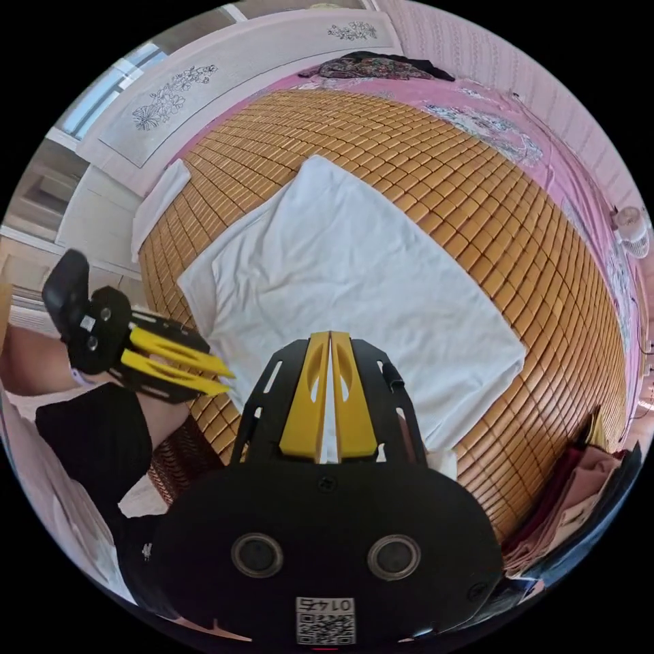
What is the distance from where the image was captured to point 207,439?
256mm

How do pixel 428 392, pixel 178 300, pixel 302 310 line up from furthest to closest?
pixel 178 300 → pixel 302 310 → pixel 428 392

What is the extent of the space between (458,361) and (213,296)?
1.127 ft

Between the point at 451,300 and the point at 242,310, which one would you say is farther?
the point at 242,310

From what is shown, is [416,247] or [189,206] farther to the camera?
[189,206]

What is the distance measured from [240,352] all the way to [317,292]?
0.13 metres

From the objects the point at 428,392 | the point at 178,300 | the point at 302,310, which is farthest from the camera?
the point at 178,300

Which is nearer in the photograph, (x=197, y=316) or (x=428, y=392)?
(x=428, y=392)

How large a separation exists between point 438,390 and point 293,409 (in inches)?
6.98

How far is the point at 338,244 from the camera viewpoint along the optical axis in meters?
0.23

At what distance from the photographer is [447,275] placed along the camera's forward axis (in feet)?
0.65

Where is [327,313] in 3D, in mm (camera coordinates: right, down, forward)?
(-1, -24, 221)

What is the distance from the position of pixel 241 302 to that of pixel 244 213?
0.529ft

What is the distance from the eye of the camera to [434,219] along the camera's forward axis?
207 millimetres

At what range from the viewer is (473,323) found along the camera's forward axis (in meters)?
0.19

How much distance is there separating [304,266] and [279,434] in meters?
0.21

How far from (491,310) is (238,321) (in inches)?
12.94

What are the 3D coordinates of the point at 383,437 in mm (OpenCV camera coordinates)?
(19, 36, 60)

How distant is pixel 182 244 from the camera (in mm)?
301

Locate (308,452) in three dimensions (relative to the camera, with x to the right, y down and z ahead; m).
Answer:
(-0.007, 0.040, 0.057)

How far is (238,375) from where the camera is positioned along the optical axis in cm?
24.1

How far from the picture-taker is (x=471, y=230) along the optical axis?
193 mm

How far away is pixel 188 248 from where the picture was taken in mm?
294
